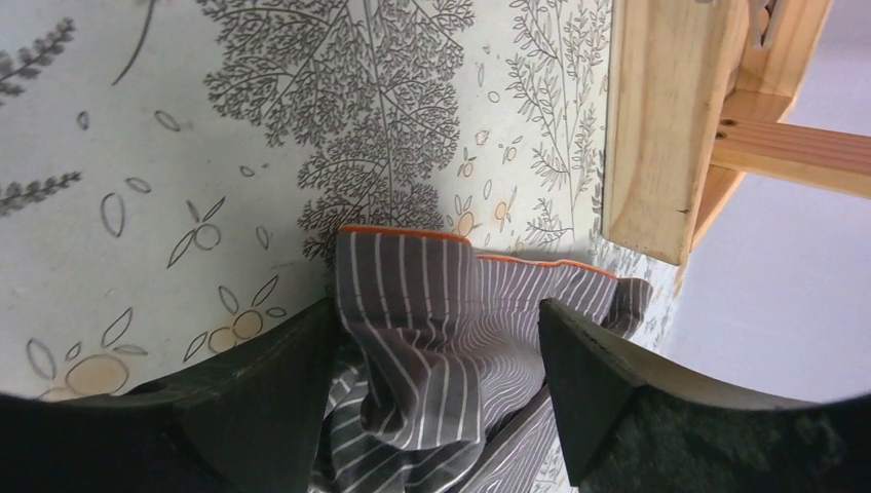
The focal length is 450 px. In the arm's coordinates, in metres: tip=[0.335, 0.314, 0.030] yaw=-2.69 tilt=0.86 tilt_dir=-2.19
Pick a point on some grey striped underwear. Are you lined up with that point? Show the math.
Grey striped underwear: at (440, 425)
Going straight down, the gripper lands at: (437, 303)
Offset right in the picture ≈ -0.019 m
Offset up in the picture ≈ -0.026 m
Picture right, in the arm's axes = (cos(yaw), sin(yaw)) = (cos(-2.69), sin(-2.69)) = (-0.900, -0.436)
Picture up, in the arm's axes = (-sin(yaw), cos(yaw)) = (0.436, -0.900)
Move = offset right × picture right + offset up × picture up = -0.019 × (-0.900, -0.436) + (-0.026) × (0.436, -0.900) = (0.006, 0.032) m
Target = tip + move = (0.335, 0.314) + (0.006, 0.032) = (0.341, 0.346) m
Length of the move = √(0.006² + 0.032²) = 0.033 m
Lined up (within 0.02 m)? 0.033 ≥ 0.02, so no
